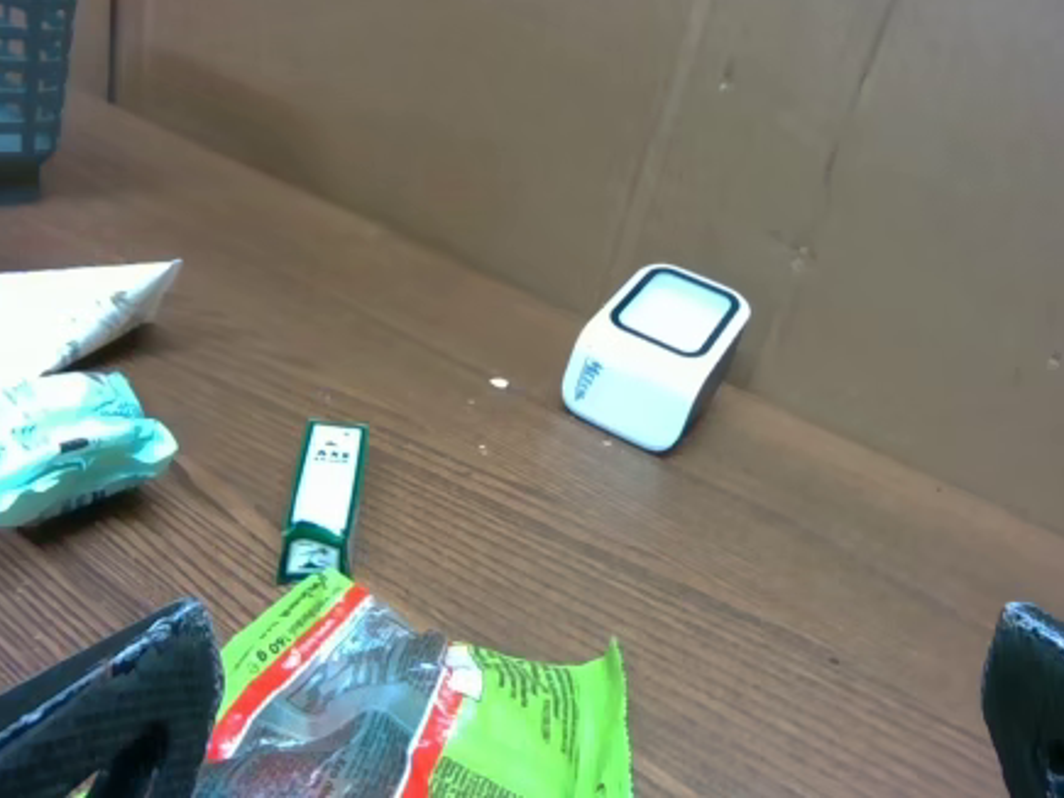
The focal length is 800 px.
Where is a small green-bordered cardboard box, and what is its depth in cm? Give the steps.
Pixel: (328, 471)
Endpoints: (292, 500), (355, 508)
Apparent size = √((355 - 292)² + (508 - 500)²) = 64 px
Actual size ≈ 2.7 cm
Depth = focal length × actual size / apparent size = 800 × 2.7 / 64 = 33.8 cm
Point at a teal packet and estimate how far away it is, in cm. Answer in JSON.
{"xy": [69, 446], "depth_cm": 31.1}
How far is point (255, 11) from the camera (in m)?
0.823
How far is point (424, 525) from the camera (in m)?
0.400
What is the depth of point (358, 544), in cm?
37.5
